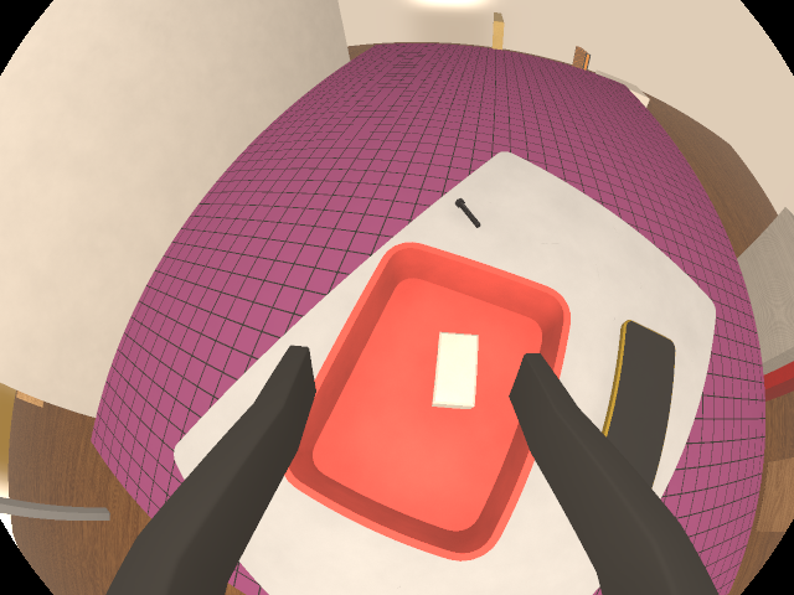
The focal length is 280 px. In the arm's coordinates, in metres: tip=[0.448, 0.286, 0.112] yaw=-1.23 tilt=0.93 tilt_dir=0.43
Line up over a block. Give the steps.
Block: pixel (455, 371)
Spot straight below the gripper: (421, 404)
Error right in the picture ~ 0.022 m
Error up in the picture ~ 0.019 m
Picture right, in the arm's axes = (cos(yaw), sin(yaw)) = (cos(-1.23), sin(-1.23)) = (0.334, -0.942)
Picture up, in the arm's axes = (-sin(yaw), cos(yaw)) = (0.942, 0.334)
Move = error right * picture right + error up * picture up = 0.022 * (0.334, -0.942) + 0.019 * (0.942, 0.334) = (0.025, -0.014) m
New position = tip + move = (0.448, 0.286) + (0.025, -0.014) = (0.473, 0.272) m
Length of the move = sqrt(0.025**2 + (-0.014)**2) = 0.029 m
Lined up before the move (within 0.02 m)? 0.029 >= 0.02, so no
